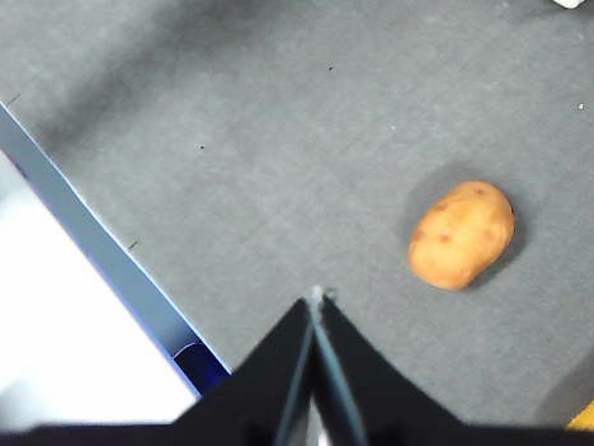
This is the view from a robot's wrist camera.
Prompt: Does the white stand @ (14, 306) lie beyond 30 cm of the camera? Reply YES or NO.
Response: YES

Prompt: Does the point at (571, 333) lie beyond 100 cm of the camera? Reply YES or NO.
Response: NO

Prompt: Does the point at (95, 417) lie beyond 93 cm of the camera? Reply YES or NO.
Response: NO

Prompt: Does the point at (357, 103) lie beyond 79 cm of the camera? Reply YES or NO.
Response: NO

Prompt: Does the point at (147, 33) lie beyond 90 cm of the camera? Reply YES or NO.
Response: NO

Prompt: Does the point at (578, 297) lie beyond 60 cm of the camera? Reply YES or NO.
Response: NO

